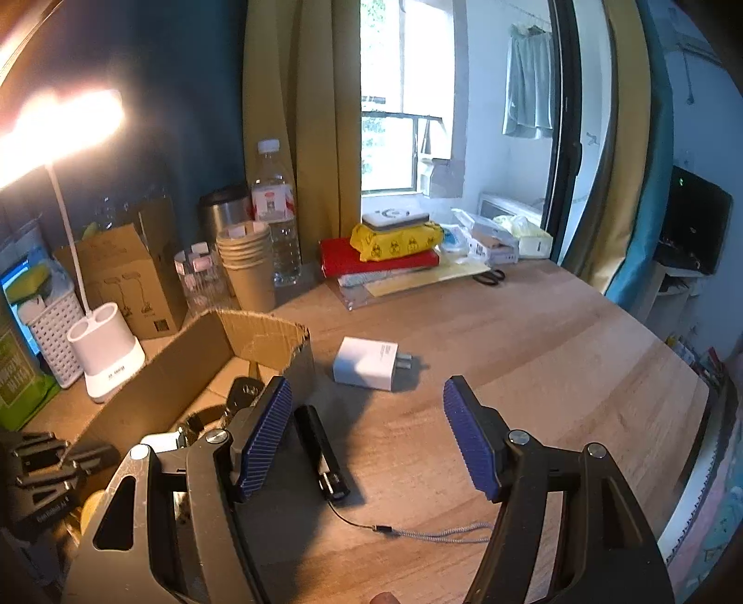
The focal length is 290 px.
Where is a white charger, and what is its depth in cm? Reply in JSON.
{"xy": [365, 364], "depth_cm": 26.2}
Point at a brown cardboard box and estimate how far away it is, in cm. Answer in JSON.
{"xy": [127, 267], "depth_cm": 26.6}
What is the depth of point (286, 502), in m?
0.172
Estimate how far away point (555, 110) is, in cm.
66.9
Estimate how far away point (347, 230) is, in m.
0.506
